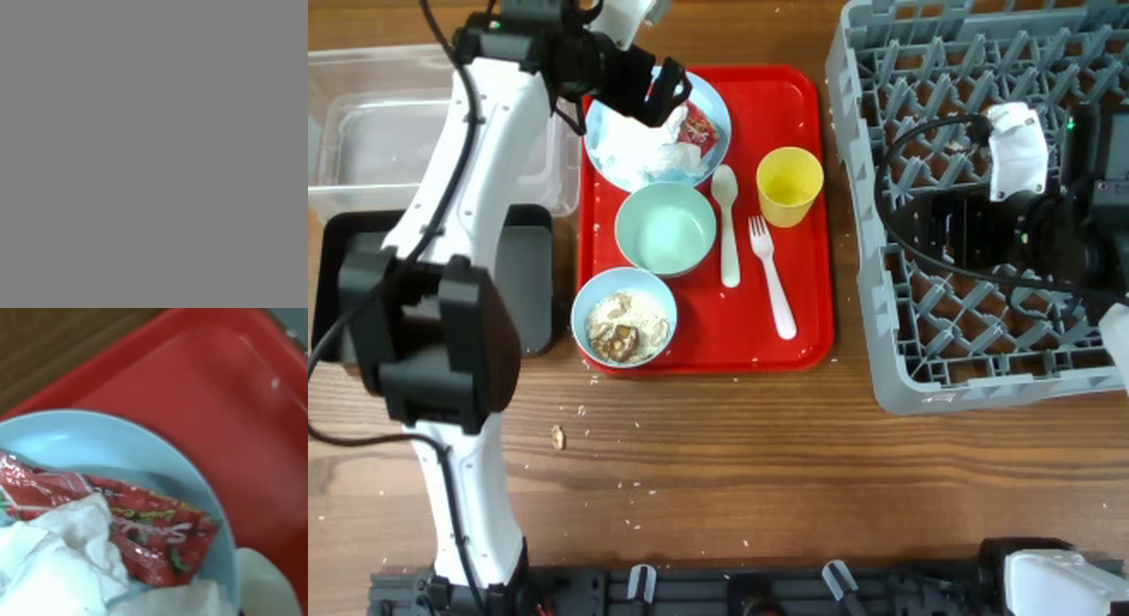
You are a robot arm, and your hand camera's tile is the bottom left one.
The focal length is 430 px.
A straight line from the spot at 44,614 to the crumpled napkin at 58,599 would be 1.0 cm long.
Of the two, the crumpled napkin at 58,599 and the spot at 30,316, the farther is the spot at 30,316.
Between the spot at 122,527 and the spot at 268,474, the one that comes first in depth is the spot at 122,527.
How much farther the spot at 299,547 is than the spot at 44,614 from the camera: 6.7 cm.
